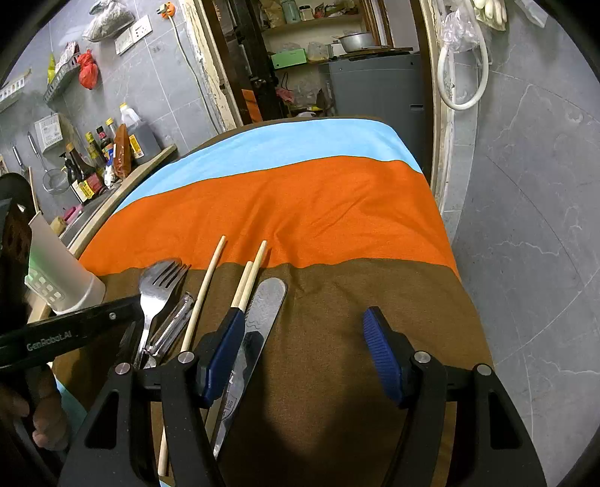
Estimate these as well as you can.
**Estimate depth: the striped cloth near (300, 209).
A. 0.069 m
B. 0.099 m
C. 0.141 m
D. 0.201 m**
D. 0.201 m

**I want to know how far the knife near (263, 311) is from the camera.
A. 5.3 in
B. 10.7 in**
A. 5.3 in

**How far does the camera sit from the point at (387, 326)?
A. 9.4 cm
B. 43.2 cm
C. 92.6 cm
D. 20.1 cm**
A. 9.4 cm

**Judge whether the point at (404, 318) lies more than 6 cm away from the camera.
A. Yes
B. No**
A. Yes

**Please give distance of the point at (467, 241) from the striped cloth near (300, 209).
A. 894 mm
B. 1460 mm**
A. 894 mm

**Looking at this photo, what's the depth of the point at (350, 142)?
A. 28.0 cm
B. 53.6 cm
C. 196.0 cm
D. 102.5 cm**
A. 28.0 cm

